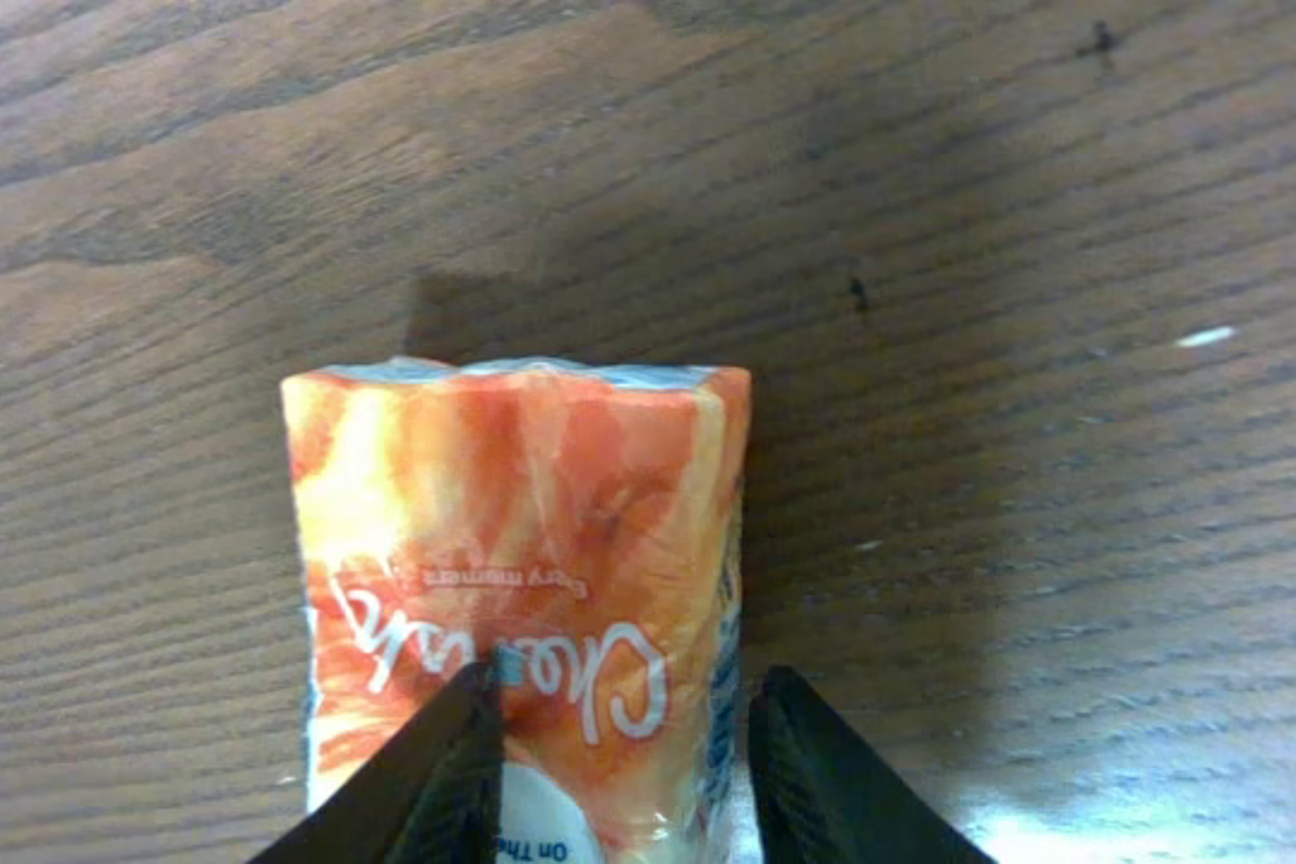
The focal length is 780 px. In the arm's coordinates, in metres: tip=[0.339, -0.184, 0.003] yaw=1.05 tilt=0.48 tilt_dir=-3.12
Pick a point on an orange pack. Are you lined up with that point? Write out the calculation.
Orange pack: pixel (522, 483)
Going straight down, the gripper lands at: (612, 707)
Offset right in the image ≈ -0.008 m
Offset up in the image ≈ 0.029 m
Image right, in the arm's axes = (cos(yaw), sin(yaw)) = (cos(1.05), sin(1.05)) = (0.498, 0.867)
Image up, in the arm's axes = (-sin(yaw), cos(yaw)) = (-0.867, 0.498)
Move = offset right × image right + offset up × image up = -0.008 × (0.498, 0.867) + 0.029 × (-0.867, 0.498) = (-0.029, 0.008) m
Target = tip + move = (0.339, -0.184) + (-0.029, 0.008) = (0.310, -0.176) m
Length of the move = √((-0.029)² + 0.008²) = 0.030 m
Lined up (within 0.02 m)? 0.030 ≥ 0.02, so no
